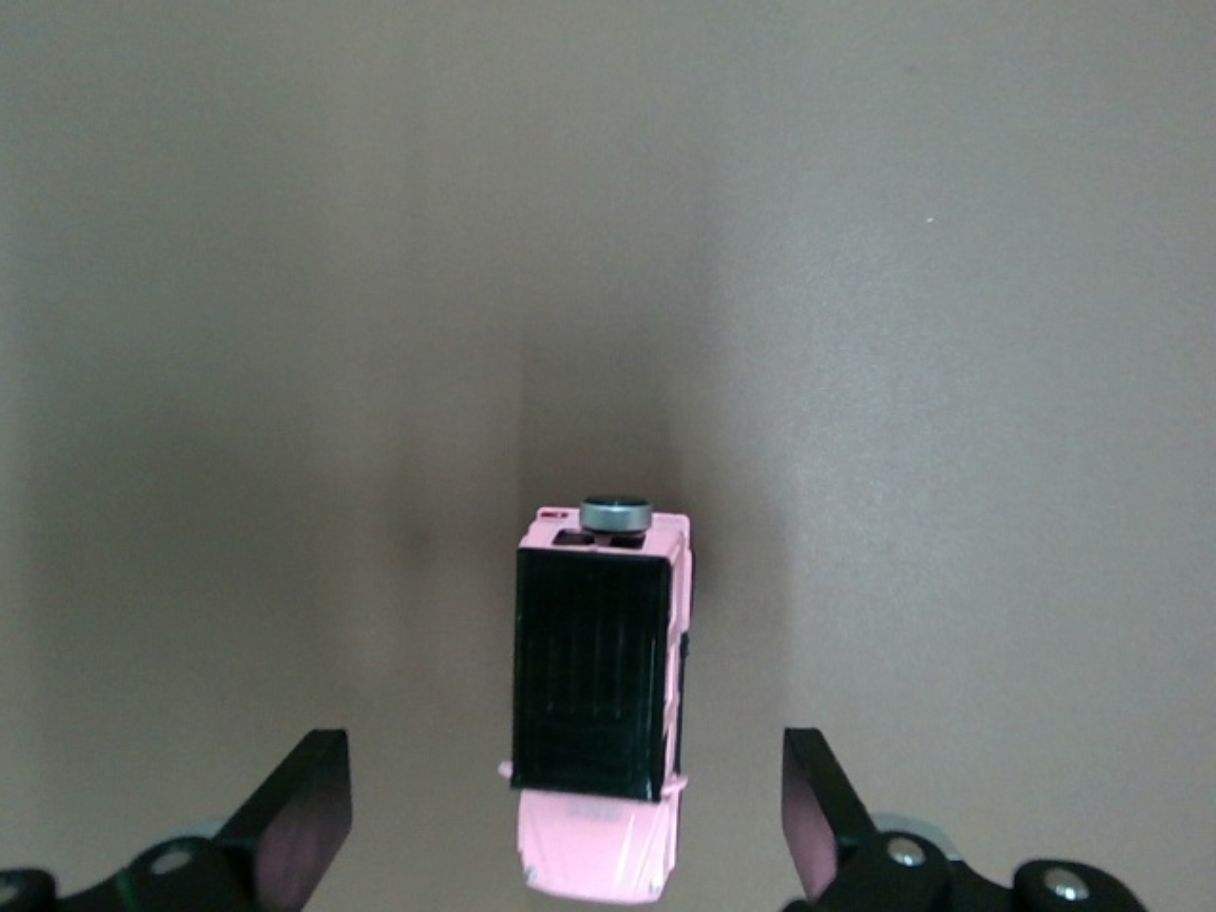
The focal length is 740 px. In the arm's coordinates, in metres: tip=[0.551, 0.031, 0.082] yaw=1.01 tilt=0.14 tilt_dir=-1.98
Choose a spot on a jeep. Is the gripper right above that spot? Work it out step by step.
Jeep: at (597, 700)
Going straight down, the gripper lands at: (594, 679)
Gap right in the image ≈ 0.000 m
Gap up in the image ≈ -0.006 m
Image right, in the arm's axes = (cos(yaw), sin(yaw)) = (cos(1.01), sin(1.01)) = (0.532, 0.847)
Image up, in the arm's axes = (-sin(yaw), cos(yaw)) = (-0.847, 0.532)
Move = gap right × image right + gap up × image up = 0.000 × (0.532, 0.847) + (-0.006) × (-0.847, 0.532) = (0.005, -0.003) m
Target = tip + move = (0.551, 0.031) + (0.005, -0.003) = (0.556, 0.028) m
Distance to move = √(0.005² + (-0.003)²) = 0.006 m
Lined up (within 0.02 m)? 0.006 < 0.02, so yes
